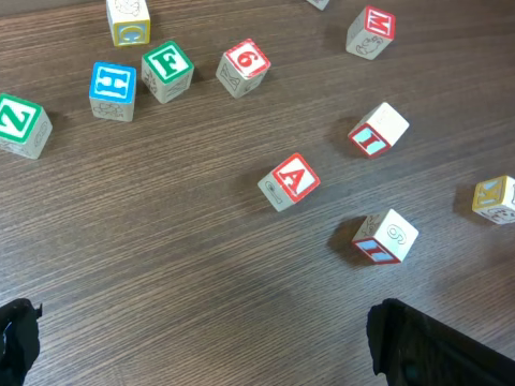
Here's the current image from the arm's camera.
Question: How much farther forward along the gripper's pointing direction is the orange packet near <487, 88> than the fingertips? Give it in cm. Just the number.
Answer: not in this picture

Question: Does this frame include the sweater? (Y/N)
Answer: N

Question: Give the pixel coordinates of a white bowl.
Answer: not in frame

